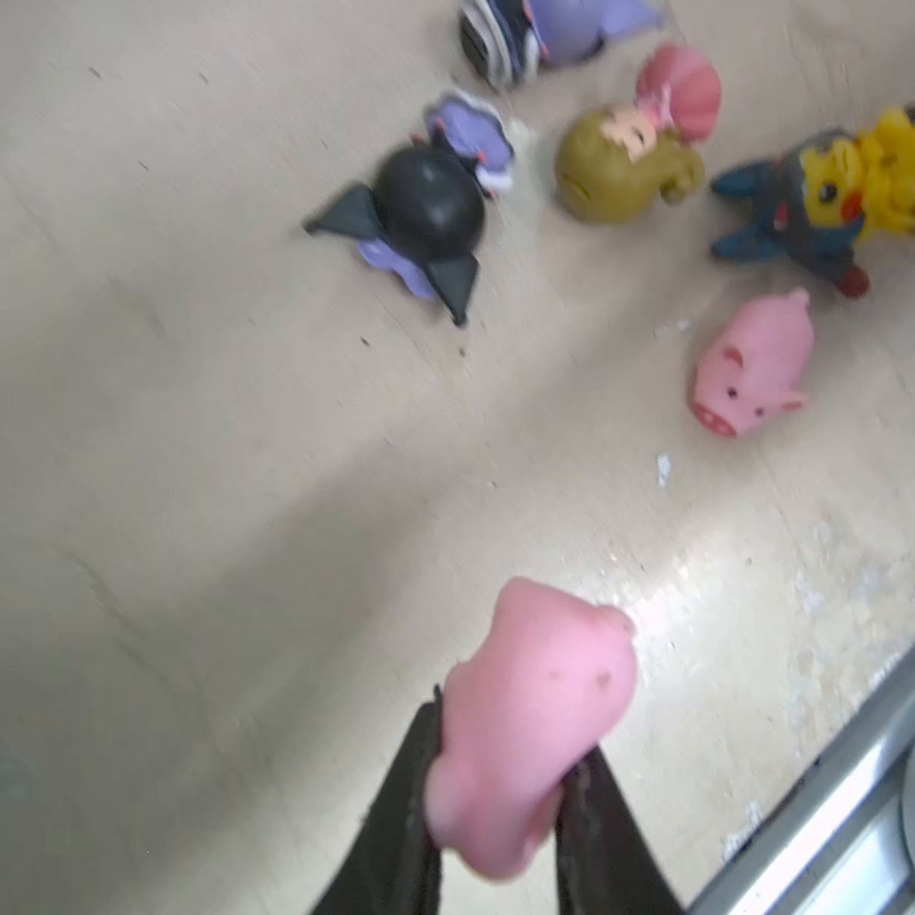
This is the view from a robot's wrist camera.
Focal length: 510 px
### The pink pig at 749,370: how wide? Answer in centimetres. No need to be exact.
3 cm

